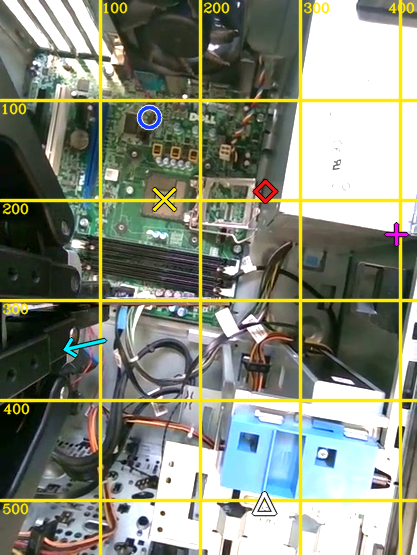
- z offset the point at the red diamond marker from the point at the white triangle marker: 95 mm
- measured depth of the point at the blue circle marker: 345 mm
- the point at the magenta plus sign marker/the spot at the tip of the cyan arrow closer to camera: the spot at the tip of the cyan arrow
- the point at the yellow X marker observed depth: 345 mm
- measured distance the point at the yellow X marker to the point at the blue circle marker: 85 mm
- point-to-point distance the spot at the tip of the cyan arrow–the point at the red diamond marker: 230 mm
